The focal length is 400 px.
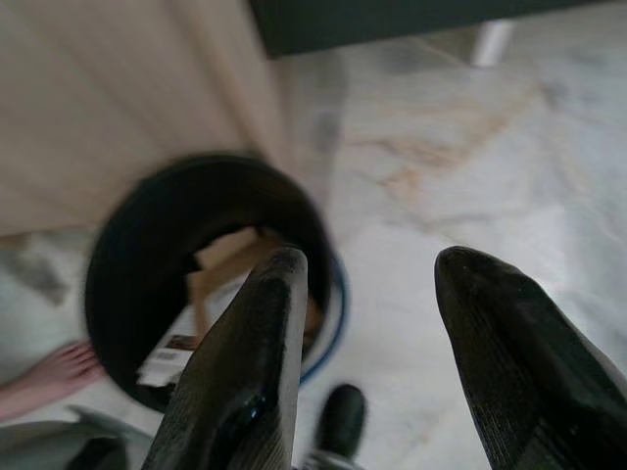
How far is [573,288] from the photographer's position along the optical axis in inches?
25.38

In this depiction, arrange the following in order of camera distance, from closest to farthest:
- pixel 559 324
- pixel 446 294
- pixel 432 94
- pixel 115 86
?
1. pixel 559 324
2. pixel 446 294
3. pixel 115 86
4. pixel 432 94

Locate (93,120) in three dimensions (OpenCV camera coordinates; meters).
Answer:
(-0.244, -0.124, 0.448)

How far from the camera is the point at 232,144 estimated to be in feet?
1.72

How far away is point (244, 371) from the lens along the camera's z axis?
58 millimetres

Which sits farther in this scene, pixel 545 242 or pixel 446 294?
pixel 545 242

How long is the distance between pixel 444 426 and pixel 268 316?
0.67 metres

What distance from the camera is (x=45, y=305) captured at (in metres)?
0.82

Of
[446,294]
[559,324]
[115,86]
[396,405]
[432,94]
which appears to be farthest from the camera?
[432,94]

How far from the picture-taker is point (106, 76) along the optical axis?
377 millimetres

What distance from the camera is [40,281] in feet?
2.73

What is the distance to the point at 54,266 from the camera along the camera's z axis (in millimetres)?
835

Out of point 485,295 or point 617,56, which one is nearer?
point 485,295

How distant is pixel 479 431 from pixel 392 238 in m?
0.63

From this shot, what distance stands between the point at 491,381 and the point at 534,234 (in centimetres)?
69.2

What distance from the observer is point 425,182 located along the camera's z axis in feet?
2.40

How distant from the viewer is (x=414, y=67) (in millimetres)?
818

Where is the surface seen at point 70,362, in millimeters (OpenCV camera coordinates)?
(-451, 247, 747)

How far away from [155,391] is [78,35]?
34.7 centimetres

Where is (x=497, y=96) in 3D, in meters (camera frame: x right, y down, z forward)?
(0.370, -0.267, 0.789)

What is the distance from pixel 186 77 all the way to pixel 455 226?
49.8 cm

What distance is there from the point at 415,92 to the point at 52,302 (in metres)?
0.86

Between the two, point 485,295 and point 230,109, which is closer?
point 485,295
